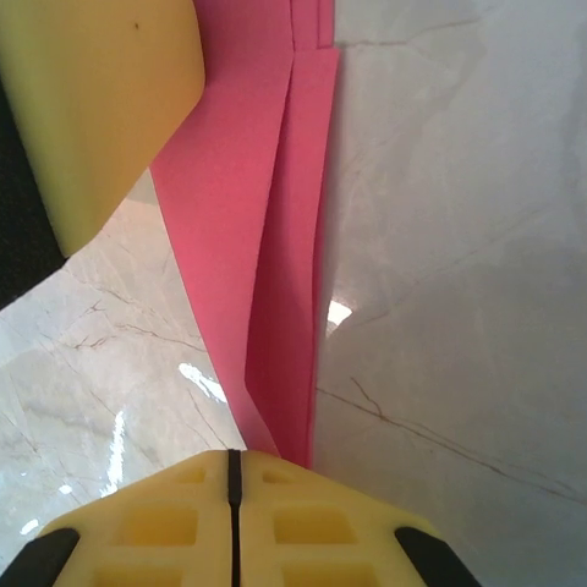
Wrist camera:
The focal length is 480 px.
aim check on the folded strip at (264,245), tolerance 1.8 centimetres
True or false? false
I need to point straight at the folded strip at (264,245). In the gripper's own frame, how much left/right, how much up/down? right: 0.5 centimetres; up: 4.5 centimetres
